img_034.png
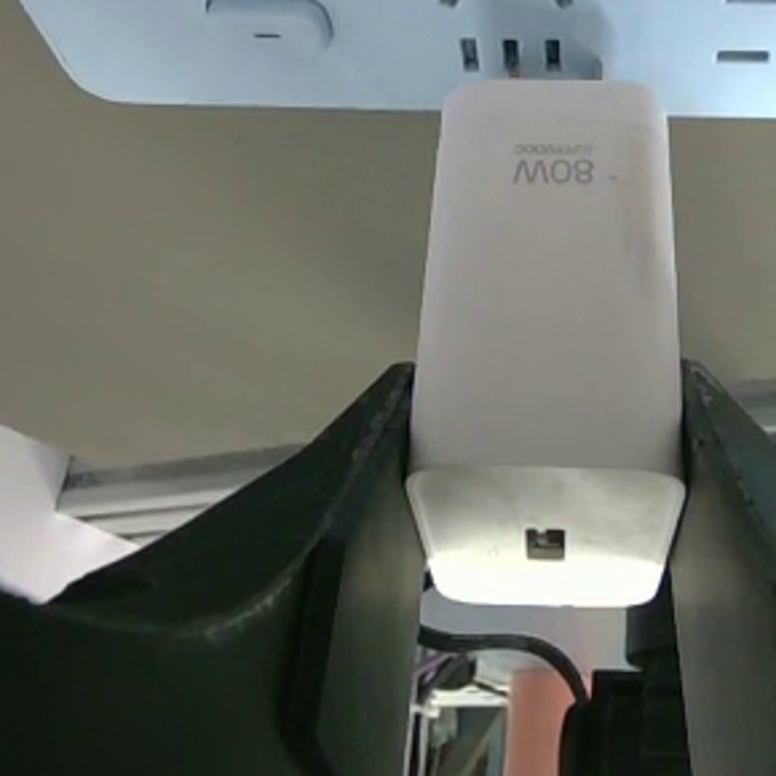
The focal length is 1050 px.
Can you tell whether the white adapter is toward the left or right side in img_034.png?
right

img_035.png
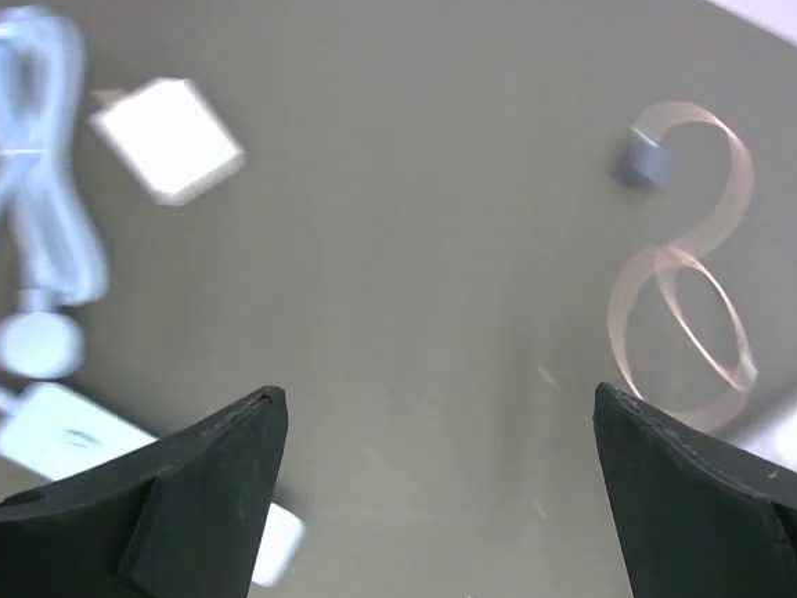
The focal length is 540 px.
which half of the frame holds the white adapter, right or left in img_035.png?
left

